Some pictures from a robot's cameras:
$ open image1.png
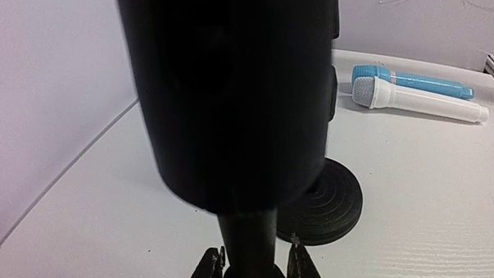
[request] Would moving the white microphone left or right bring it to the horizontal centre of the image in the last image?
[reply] left
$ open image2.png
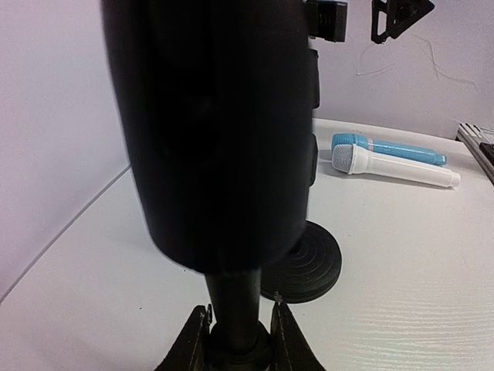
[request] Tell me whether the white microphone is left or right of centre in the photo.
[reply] right
